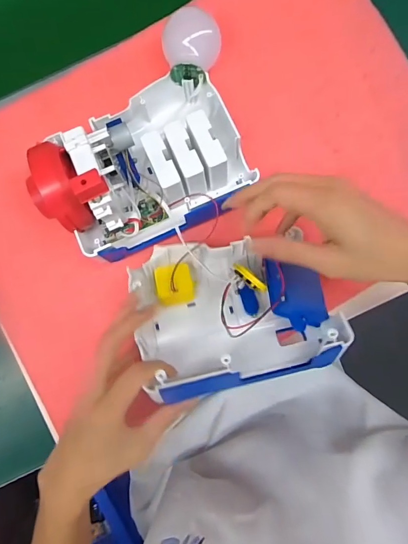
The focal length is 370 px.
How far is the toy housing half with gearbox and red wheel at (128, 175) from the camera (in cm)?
35.3
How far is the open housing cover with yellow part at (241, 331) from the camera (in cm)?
35.0
